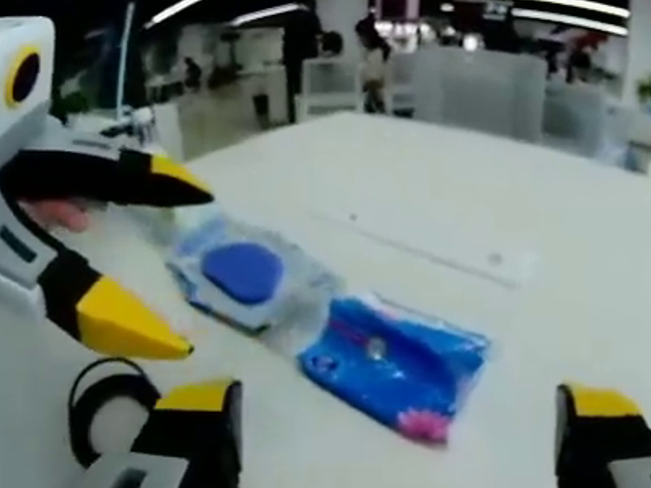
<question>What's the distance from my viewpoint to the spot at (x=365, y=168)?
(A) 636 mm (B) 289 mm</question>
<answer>A</answer>
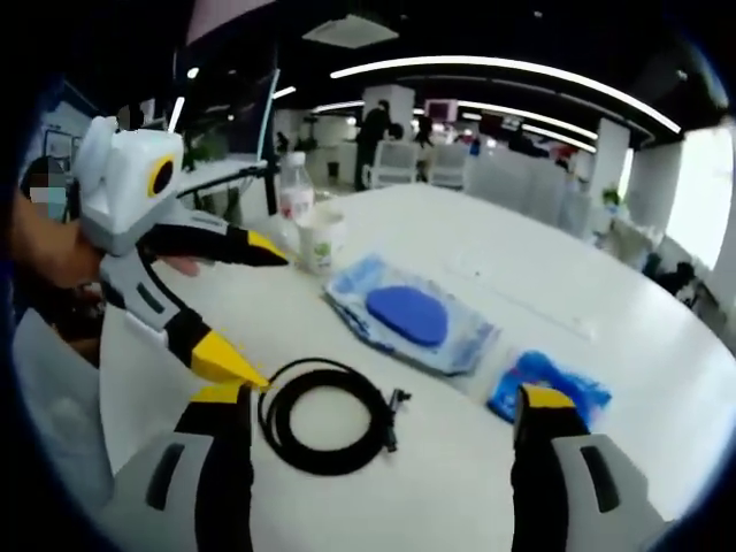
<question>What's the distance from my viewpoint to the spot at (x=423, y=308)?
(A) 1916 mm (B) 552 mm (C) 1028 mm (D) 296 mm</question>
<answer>D</answer>
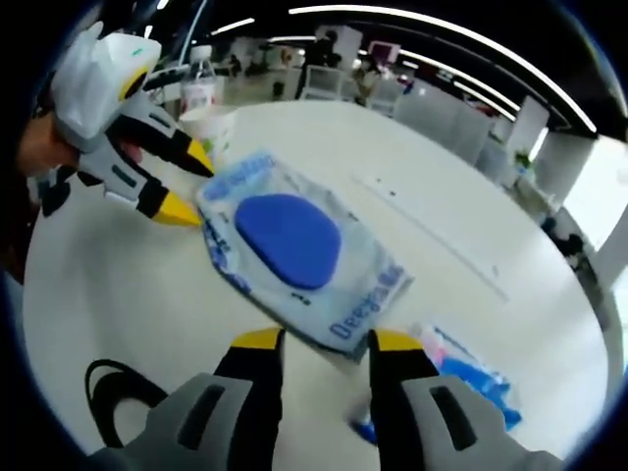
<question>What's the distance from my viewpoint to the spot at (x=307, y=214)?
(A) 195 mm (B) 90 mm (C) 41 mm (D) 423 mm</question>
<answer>A</answer>
